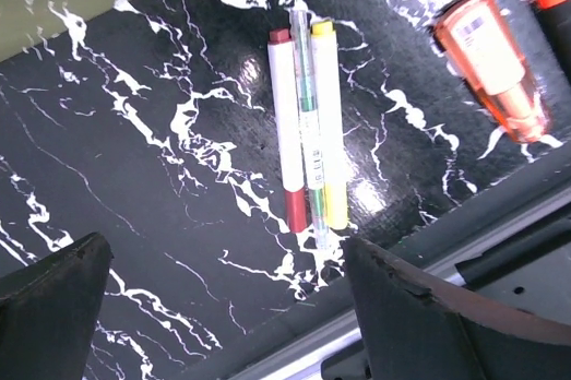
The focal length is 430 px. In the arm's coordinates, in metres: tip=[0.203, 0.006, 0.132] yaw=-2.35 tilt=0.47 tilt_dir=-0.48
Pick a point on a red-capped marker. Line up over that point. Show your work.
Red-capped marker: pixel (280, 46)
Spot straight below the gripper: (260, 140)
Offset right in the image ≈ 0.010 m
Offset up in the image ≈ 0.056 m
Image right, in the arm's axes = (cos(yaw), sin(yaw)) = (cos(-2.35), sin(-2.35)) = (-0.703, -0.711)
Image up, in the arm's axes = (-sin(yaw), cos(yaw)) = (0.711, -0.703)
Move = offset right × image right + offset up × image up = 0.010 × (-0.703, -0.711) + 0.056 × (0.711, -0.703) = (0.033, -0.046) m
Target = tip + move = (0.203, 0.006) + (0.033, -0.046) = (0.236, -0.040) m
Distance to move = √(0.033² + (-0.046)²) = 0.057 m
Already lined up (within 0.02 m)? 0.057 ≥ 0.02, so no
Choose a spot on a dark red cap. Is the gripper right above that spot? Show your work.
Dark red cap: pixel (296, 218)
Spot straight below the gripper: (260, 140)
Offset right in the image ≈ 0.025 m
Offset up in the image ≈ -0.048 m
Image right, in the arm's axes = (cos(yaw), sin(yaw)) = (cos(-2.35), sin(-2.35)) = (-0.703, -0.711)
Image up, in the arm's axes = (-sin(yaw), cos(yaw)) = (0.711, -0.703)
Move = offset right × image right + offset up × image up = 0.025 × (-0.703, -0.711) + (-0.048) × (0.711, -0.703) = (-0.052, 0.016) m
Target = tip + move = (0.203, 0.006) + (-0.052, 0.016) = (0.151, 0.022) m
Distance to move = √((-0.052)² + 0.016²) = 0.054 m
Lined up (within 0.02 m)? 0.054 ≥ 0.02, so no
